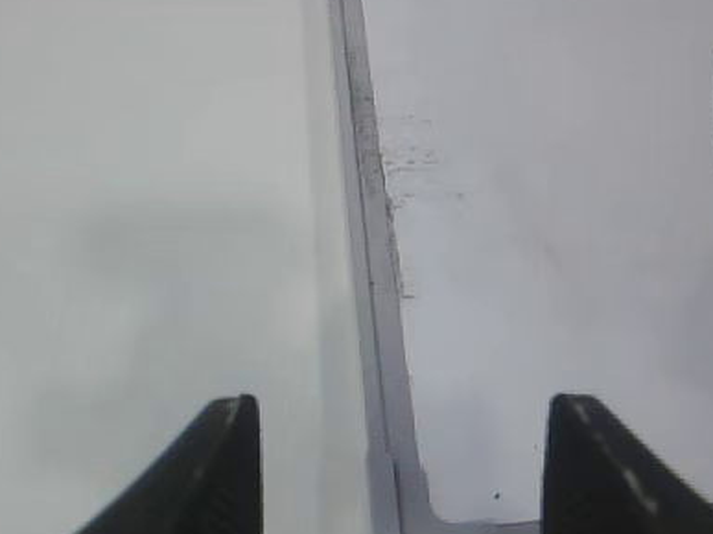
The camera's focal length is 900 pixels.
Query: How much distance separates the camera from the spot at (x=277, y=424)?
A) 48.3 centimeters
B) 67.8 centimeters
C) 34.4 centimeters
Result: C) 34.4 centimeters
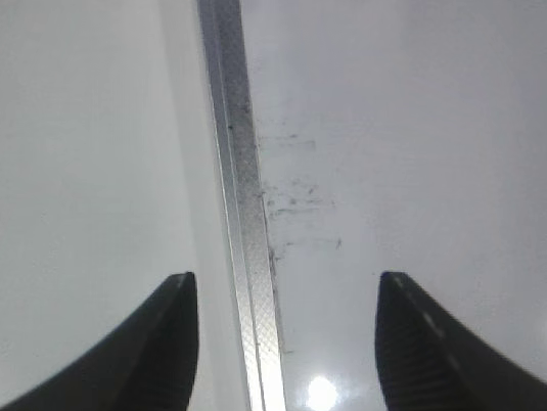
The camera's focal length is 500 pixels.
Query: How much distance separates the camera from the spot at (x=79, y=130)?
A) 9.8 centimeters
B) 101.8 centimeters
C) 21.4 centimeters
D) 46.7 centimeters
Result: C) 21.4 centimeters
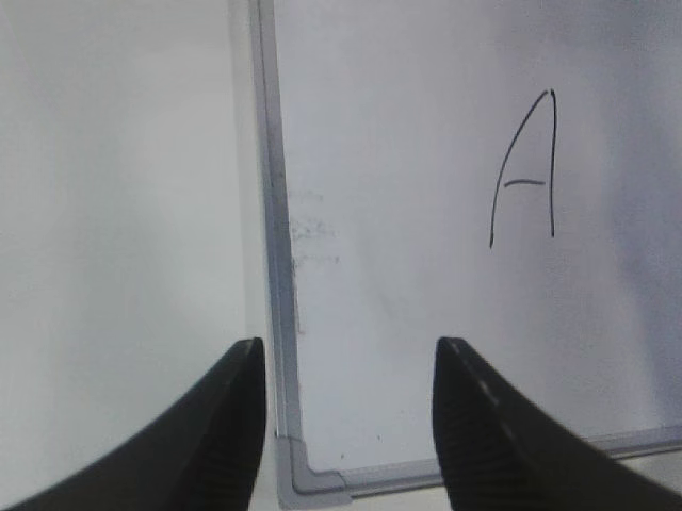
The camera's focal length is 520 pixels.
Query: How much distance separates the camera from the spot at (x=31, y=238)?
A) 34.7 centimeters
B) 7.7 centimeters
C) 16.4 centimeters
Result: A) 34.7 centimeters
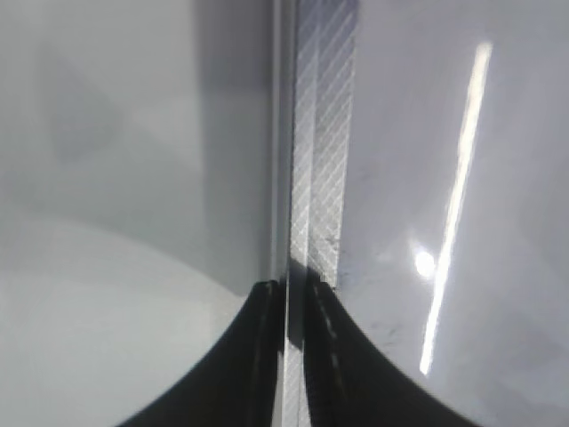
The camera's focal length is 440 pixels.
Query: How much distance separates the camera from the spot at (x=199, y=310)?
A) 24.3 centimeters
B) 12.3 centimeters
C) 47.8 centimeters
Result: B) 12.3 centimeters
